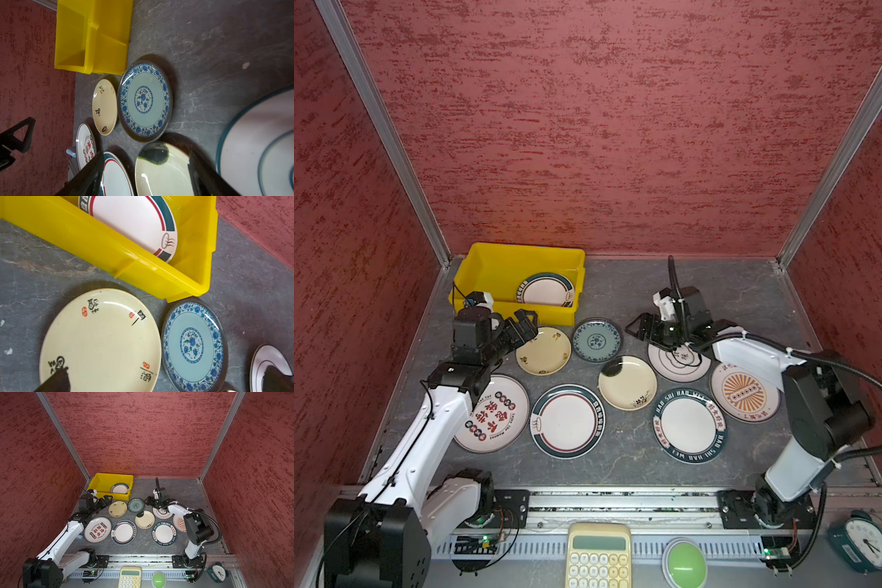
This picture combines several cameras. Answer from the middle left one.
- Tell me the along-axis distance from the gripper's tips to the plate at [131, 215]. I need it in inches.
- ~11.3 inches.
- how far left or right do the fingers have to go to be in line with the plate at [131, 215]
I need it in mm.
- Left: 58 millimeters.
